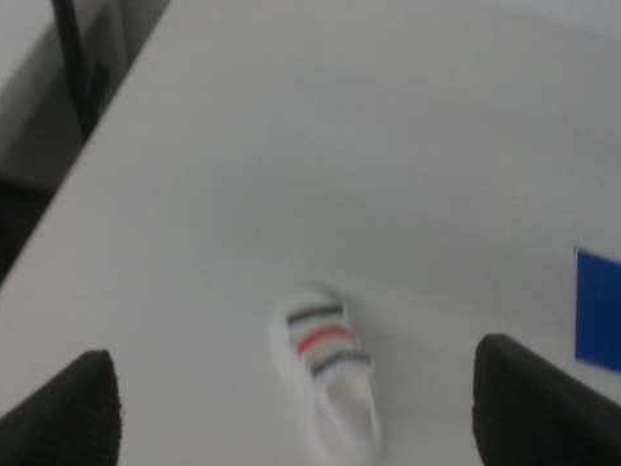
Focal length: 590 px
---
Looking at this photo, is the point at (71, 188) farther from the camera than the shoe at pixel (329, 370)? yes
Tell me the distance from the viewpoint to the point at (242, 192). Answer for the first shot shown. 47.8 cm
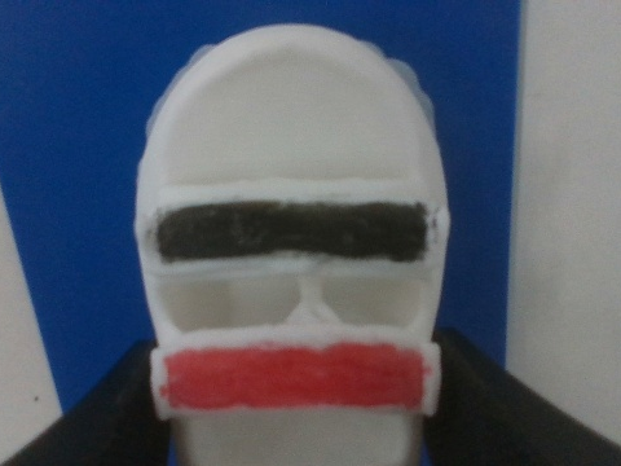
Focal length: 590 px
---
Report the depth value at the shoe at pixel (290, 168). 9.5 cm
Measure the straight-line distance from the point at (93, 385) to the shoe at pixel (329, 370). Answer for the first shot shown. 25.2 cm
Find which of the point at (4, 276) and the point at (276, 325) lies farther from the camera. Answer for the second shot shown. the point at (4, 276)
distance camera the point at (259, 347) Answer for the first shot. 41.2 cm
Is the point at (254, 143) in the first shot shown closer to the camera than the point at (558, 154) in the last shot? no
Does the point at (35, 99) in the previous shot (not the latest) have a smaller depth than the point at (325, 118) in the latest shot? no
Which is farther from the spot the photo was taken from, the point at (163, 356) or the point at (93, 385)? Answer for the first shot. the point at (163, 356)
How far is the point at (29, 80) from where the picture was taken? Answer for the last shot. 11.1 cm
